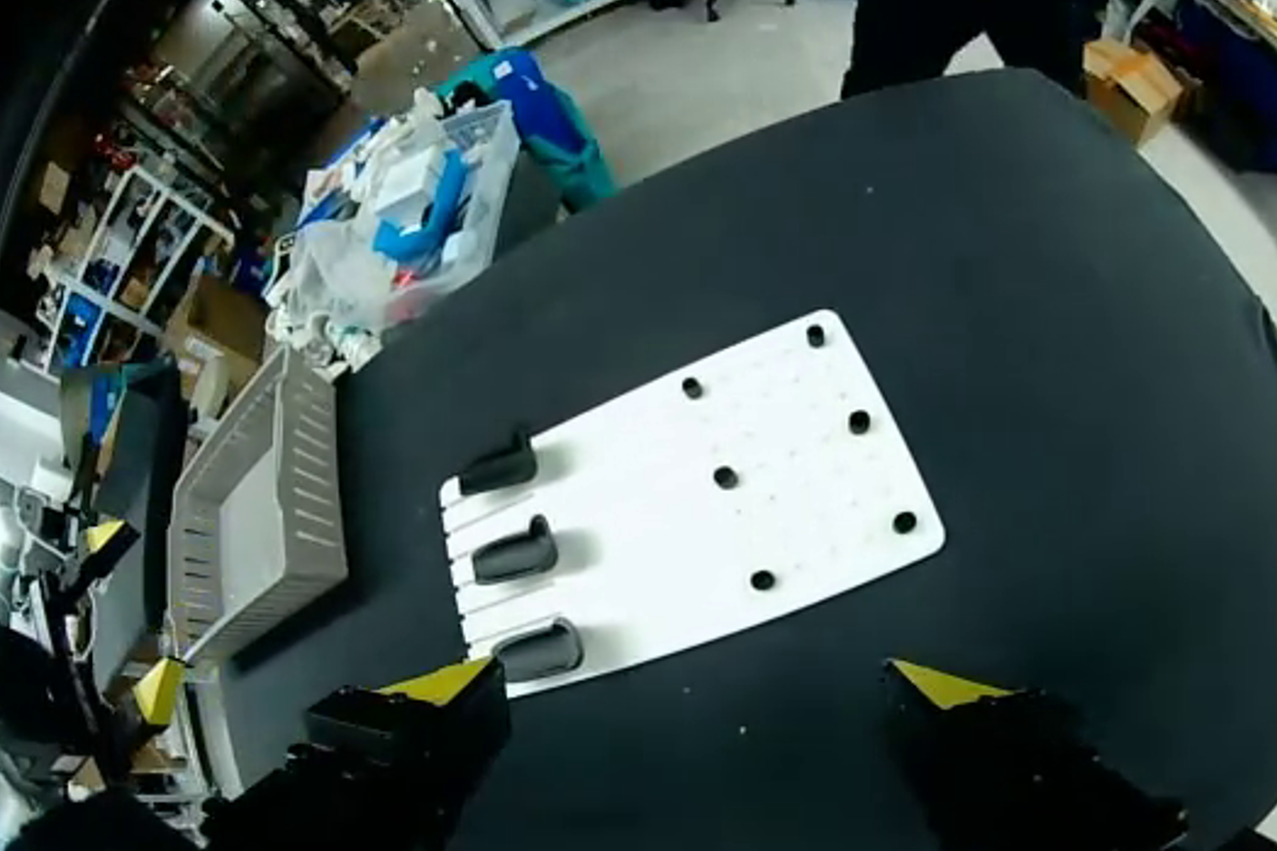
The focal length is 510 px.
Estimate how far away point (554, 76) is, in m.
1.88
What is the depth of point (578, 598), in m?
0.30
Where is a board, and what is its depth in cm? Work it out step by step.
Position in the image: (707, 488)
Opposite edges: (624, 396), (726, 634)
Size in the image = sqrt((726 - 624)**2 + (634 - 396)**2) = 259 px
Actual size ~ 15.8 cm
Depth = focal length * actual size / size in the image = 510 * 15.8 / 259 = 31.1 cm
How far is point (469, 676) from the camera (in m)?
0.09
